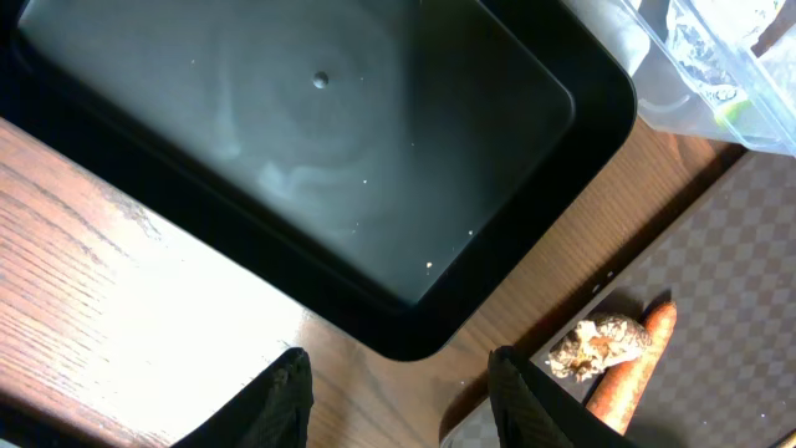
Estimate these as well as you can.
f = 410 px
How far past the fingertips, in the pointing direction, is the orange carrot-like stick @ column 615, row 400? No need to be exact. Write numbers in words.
one hundred twenty-three millimetres
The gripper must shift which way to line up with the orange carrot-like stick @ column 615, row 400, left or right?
right
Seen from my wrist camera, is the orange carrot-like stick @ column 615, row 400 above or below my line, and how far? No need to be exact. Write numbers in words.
down: one hundred fifty-five millimetres
